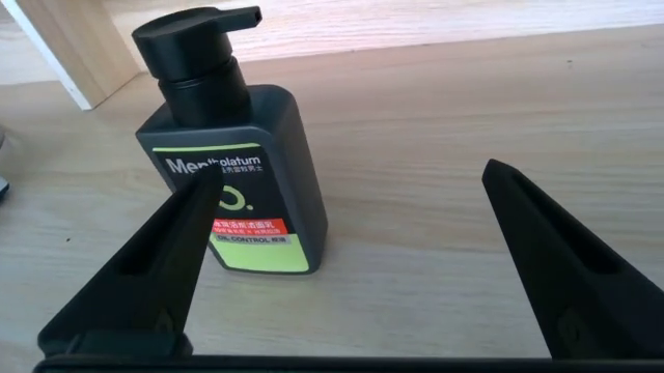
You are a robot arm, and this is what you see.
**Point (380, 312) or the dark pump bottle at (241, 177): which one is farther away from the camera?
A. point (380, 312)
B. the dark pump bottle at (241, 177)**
A

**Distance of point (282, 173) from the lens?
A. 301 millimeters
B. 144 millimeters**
B

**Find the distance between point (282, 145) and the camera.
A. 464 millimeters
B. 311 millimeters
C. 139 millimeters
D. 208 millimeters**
C

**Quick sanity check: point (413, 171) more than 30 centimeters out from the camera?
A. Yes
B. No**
B

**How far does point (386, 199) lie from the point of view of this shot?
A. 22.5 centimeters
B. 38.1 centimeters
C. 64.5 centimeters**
A

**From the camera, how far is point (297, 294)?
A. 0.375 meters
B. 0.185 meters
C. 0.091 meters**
B

